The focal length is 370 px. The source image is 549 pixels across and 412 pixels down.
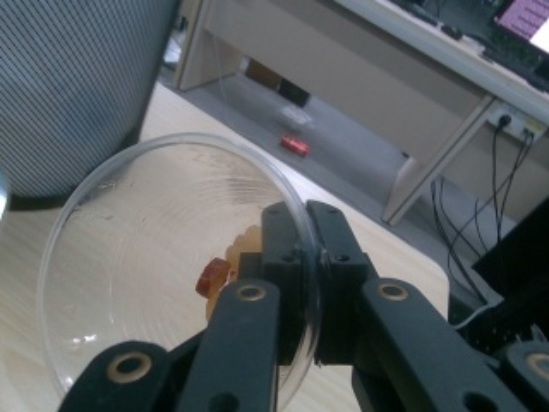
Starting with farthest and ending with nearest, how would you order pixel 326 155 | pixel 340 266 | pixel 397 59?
pixel 326 155 > pixel 397 59 > pixel 340 266

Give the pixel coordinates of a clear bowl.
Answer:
(131,258)

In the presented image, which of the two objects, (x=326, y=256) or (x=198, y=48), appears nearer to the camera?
(x=326, y=256)

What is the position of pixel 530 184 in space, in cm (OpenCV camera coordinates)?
(92.7, -7.7, 136.8)

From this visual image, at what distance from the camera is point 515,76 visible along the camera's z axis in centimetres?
131.4

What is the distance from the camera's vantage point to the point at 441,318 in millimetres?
62

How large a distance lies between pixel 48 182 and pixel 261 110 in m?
1.77

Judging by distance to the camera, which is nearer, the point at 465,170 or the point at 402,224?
the point at 465,170

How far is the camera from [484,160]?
1.39 m

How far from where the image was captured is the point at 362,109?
4.835 ft

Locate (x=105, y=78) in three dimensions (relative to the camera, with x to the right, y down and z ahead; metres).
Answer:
(-0.110, -0.083, 0.238)

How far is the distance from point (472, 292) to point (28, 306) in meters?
1.67

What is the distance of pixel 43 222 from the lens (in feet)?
0.90

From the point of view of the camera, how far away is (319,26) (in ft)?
4.55

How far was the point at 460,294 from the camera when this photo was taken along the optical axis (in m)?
1.52

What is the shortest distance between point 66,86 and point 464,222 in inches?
82.40

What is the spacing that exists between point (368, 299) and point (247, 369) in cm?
2.7

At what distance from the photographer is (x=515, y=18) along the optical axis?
4.707ft
